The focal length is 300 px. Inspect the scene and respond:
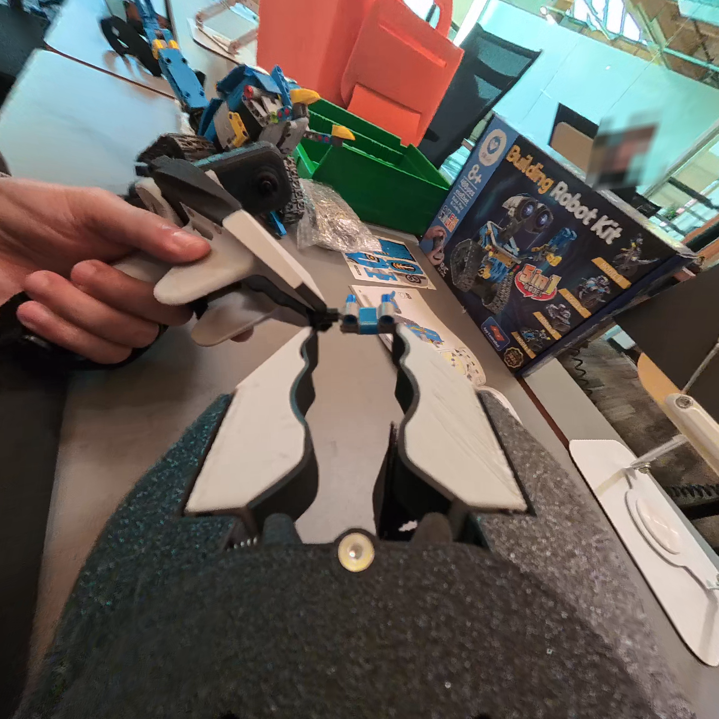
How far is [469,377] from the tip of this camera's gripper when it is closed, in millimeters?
269

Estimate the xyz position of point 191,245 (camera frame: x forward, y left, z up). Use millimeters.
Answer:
(144, 80, 54)

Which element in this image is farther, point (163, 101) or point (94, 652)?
point (163, 101)

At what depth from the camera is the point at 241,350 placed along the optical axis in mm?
267

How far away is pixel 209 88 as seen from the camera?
608 mm

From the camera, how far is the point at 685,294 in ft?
1.102

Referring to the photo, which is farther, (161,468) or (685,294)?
(685,294)

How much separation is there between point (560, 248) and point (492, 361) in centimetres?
17.1

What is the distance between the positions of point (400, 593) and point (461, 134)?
132.1 centimetres

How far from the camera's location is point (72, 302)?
0.150 m

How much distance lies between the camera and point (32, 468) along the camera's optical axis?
15.2 centimetres

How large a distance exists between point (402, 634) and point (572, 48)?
18.235 feet

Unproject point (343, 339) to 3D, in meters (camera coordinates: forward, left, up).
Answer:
(0.336, 0.018, 0.022)

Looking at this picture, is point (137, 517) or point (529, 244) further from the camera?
point (529, 244)

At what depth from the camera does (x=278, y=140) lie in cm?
29.7

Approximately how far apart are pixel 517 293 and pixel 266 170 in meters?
0.369

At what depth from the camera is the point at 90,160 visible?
1.074ft

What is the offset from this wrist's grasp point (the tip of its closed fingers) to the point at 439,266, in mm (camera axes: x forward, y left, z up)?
(409, -150, 158)

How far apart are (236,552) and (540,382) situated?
53.4cm

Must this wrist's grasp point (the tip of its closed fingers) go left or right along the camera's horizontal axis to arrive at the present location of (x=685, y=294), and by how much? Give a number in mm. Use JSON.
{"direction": "right", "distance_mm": 364}

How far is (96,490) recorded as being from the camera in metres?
0.168

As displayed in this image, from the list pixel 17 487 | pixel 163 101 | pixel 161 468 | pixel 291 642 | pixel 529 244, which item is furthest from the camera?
pixel 163 101

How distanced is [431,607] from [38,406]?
0.736 ft

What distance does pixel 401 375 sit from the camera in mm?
105

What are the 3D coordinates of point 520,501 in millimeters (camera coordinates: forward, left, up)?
(63, -34, -30)

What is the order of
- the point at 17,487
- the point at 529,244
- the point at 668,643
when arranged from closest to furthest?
the point at 17,487, the point at 668,643, the point at 529,244

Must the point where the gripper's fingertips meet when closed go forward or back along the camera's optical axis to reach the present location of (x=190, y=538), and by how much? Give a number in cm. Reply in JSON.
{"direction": "back", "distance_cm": 9.5}
